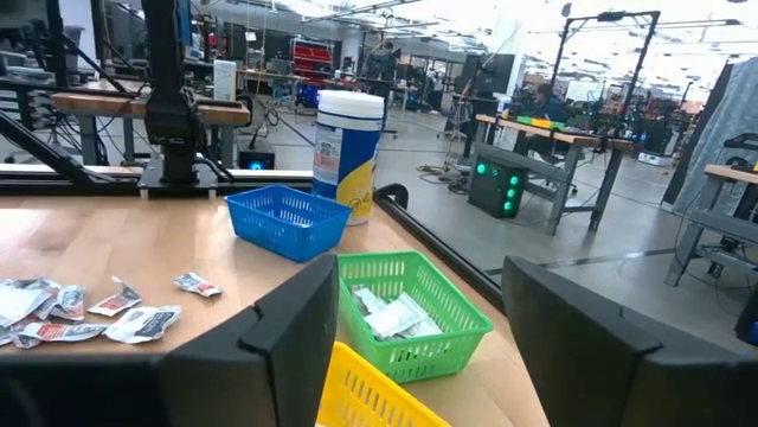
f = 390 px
TCP lateral offset to the small packet at (191, 282) = Left 23.0 centimeters
gripper nearer the yellow bin at (364, 401) vs the white packet at (140, 326) = The yellow bin
lateral correction for the blue bin at (299, 237) = Left
the blue bin at (299, 237) offset from the fingertips along pointing direction = 37.0 centimeters
the green bin at (411, 359) from gripper fingertips = 25.1 centimeters
vertical fingertip jog to the small packet at (191, 282) in wrist frame = Down 17.4 centimeters
